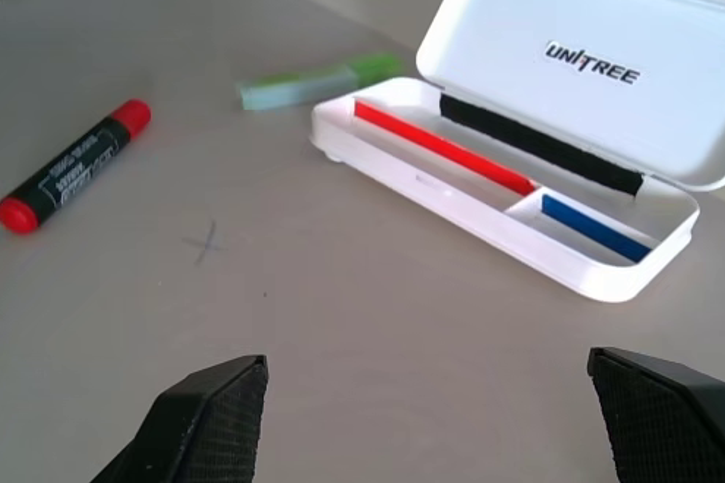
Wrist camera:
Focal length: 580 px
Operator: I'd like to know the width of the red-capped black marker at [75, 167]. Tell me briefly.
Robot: The span of the red-capped black marker at [75, 167] from edge to edge is 1.9 cm.
